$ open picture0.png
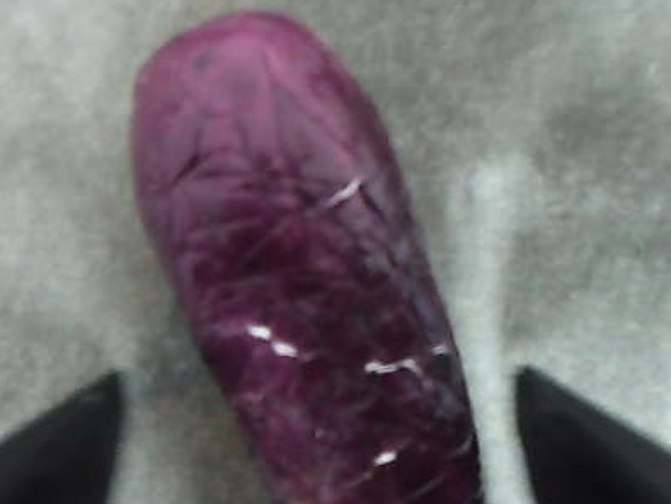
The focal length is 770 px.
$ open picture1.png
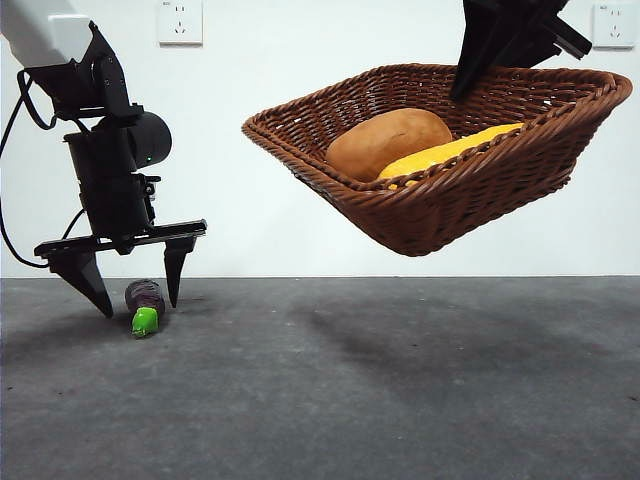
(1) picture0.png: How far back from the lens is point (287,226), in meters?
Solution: 0.11 m
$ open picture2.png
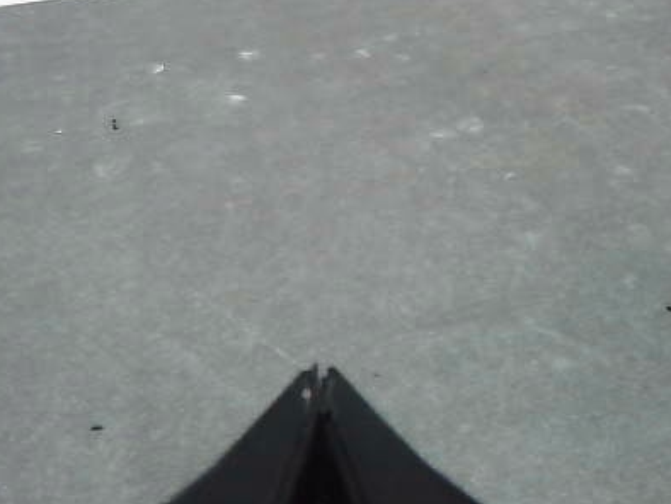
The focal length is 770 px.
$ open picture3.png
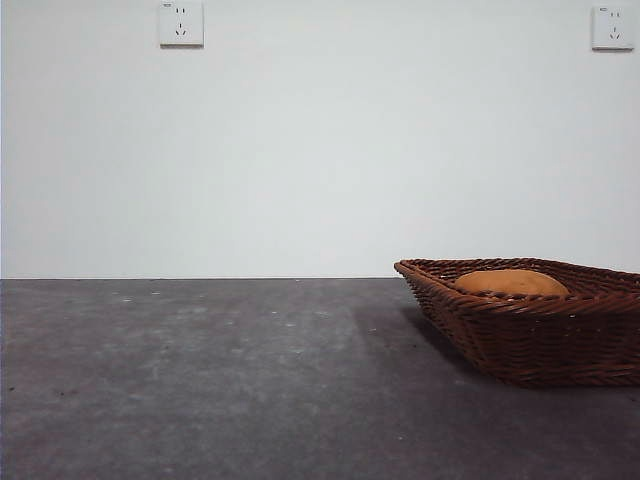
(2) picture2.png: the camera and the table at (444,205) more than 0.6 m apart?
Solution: No
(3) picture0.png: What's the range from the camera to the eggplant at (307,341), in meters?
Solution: 0.11 m
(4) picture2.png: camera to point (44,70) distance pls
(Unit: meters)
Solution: 0.56 m
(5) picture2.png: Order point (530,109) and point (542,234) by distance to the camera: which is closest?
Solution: Point (542,234)
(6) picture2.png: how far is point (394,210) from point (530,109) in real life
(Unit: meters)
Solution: 0.13 m
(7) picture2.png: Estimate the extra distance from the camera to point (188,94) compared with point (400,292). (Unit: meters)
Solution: 0.18 m
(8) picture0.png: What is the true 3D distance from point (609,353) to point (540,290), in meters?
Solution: 0.02 m
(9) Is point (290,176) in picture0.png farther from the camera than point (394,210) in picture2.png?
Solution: No
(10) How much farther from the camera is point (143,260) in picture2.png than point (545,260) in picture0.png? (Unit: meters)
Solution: 0.20 m
